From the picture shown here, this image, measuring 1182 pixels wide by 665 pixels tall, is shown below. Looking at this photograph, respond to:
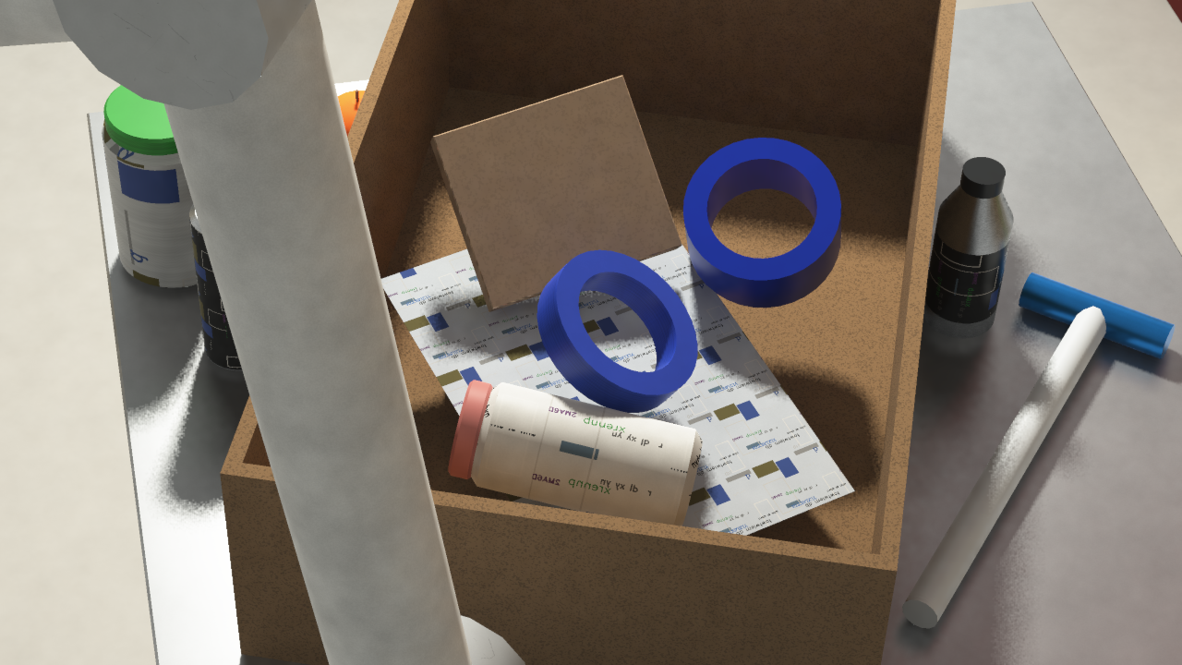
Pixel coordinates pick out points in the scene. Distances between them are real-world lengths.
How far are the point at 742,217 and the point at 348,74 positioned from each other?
1.690 m

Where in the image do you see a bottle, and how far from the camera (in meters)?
(969,252), 1.736 meters

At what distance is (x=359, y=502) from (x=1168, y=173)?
2.381m

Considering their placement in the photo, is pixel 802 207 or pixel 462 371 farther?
pixel 802 207

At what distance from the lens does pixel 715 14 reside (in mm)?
1890

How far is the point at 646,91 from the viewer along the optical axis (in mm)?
1953

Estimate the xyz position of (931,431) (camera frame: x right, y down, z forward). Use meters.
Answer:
(0.239, 0.070, 1.725)

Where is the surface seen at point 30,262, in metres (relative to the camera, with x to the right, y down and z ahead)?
(-0.725, -0.090, 3.183)

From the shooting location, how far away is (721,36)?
1.904 m

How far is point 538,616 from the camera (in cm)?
149.2

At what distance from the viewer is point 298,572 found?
4.925 feet

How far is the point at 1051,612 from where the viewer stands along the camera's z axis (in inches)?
63.39

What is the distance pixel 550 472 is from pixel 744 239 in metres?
0.378

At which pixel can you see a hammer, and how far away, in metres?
(1030, 427), 1.696 metres

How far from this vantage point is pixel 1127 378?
176.9 cm

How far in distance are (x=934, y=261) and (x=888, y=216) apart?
12.5cm

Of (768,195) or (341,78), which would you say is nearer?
(768,195)

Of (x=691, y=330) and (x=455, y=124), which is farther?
(x=455, y=124)

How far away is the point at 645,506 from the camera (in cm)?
155.1
